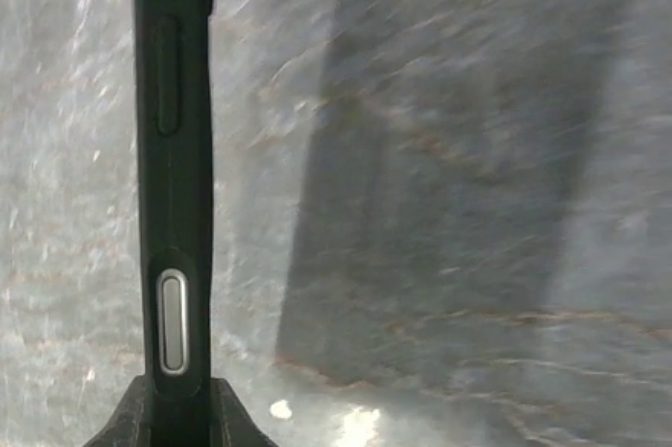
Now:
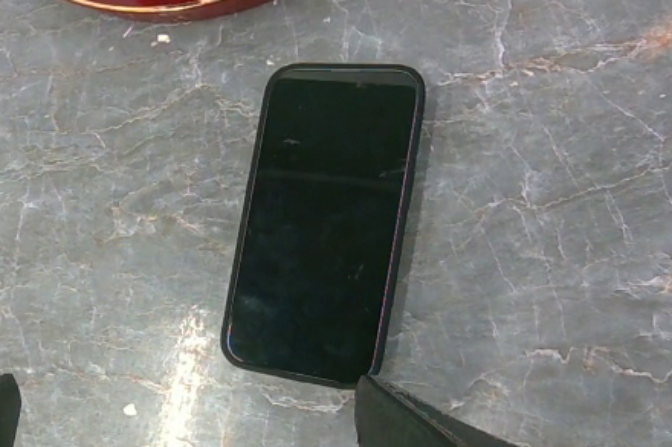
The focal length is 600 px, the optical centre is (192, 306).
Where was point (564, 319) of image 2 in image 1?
out of view
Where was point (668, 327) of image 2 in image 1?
out of view
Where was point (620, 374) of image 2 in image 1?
out of view
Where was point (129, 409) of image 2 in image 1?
[279, 408]
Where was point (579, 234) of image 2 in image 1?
out of view
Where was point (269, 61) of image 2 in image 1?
out of view
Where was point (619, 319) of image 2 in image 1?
out of view
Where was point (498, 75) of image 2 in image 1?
out of view
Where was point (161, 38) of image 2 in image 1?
out of view
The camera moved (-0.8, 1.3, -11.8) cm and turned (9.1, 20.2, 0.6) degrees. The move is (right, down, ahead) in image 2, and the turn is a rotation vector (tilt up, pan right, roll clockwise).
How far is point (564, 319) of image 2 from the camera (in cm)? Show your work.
Same point in image 1: out of view, so can't triangulate
Estimated depth: about 24.9 cm
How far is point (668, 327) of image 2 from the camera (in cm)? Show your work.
Same point in image 1: out of view, so can't triangulate
Estimated depth: about 23.7 cm
